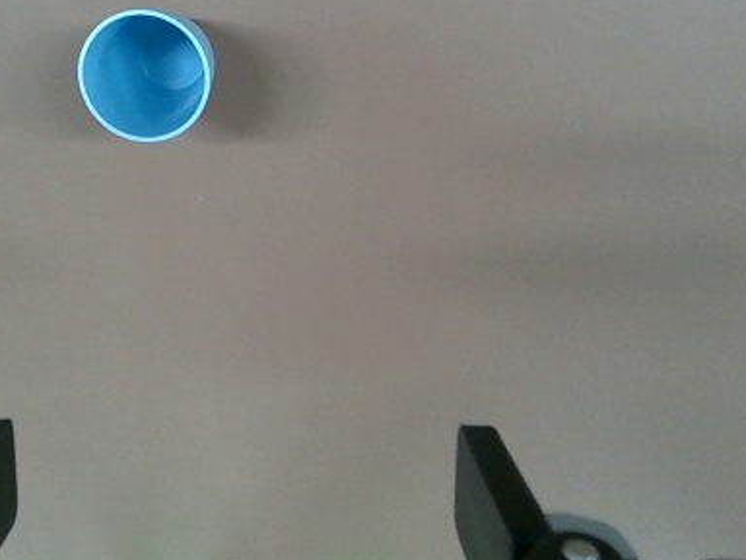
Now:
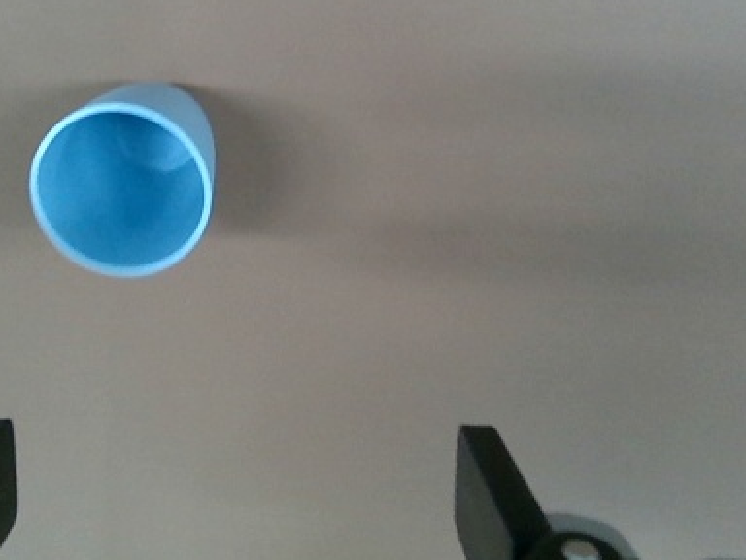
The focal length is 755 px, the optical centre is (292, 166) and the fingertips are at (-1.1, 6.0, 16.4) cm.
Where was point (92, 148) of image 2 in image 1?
[121, 59]
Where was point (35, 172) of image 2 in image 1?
[82, 59]
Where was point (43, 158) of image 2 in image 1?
[87, 52]
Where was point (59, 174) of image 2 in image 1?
[98, 68]
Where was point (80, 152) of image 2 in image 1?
[113, 59]
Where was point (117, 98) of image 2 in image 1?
[146, 8]
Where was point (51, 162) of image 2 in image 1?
[93, 57]
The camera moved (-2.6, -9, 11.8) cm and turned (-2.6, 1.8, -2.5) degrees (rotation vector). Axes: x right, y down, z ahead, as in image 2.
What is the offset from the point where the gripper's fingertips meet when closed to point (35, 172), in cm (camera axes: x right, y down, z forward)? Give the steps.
In image 1: (82, 59)
Lens distortion: small
With the camera's turn undone = (82, 59) rotated by (2.6, -1.8, 2.5) degrees = (60, 13)
Disparity in y = 13 − 172 = -159 px
Pixels from centre = 13 − 166 = -153 px
Depth = (focal length × move down − pixels from centre × move ahead) ÷ disparity = (755 × (-9) − (-153) × 11.8) ÷ (-159) = (-6795 − (-1805.4)) ÷ (-159) = -4989.6 ÷ (-159) = 31.4 cm
Right of the camera = (x − centre x) × depth ÷ focal length = (35 − 292) × 31.4 ÷ 755 = -10.7 cm
Down from the camera = (y − centre y) × depth ÷ focal length = (172 − 166) × 31.4 ÷ 755 = 0.2 cm
Offset = (right, down, depth) − fingertips = (-10.7, 0.2, 31.4) − (-1.1, 6.0, 16.4) = (-9.6, -5.8, 15.0) cm
Between the fingers? no
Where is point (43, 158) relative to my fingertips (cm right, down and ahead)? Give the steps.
In image 1: (87, 52)
Lens distortion: small
With the camera's turn undone = (87, 52) rotated by (2.6, -1.8, 2.5) degrees = (66, 6)
Disparity in y = 6 − 158 = -152 px
Pixels from centre = 6 − 166 = -160 px
Depth = (focal length × move down − pixels from centre × move ahead) ÷ disparity = (755 × (-9) − (-160) × 11.8) ÷ (-152) = (-6795 − (-1888)) ÷ (-152) = -4907 ÷ (-152) = 32.3 cm
Right of the camera = (x − centre x) × depth ÷ focal length = (43 − 292) × 32.3 ÷ 755 = -10.7 cm
Down from the camera = (y − centre y) × depth ÷ focal length = (158 − 166) × 32.3 ÷ 755 = -0.3 cm
Offset = (right, down, depth) − fingertips = (-10.7, -0.3, 32.3) − (-1.1, 6.0, 16.4) = (-9.6, -6.3, 15.9) cm
Between the fingers? no
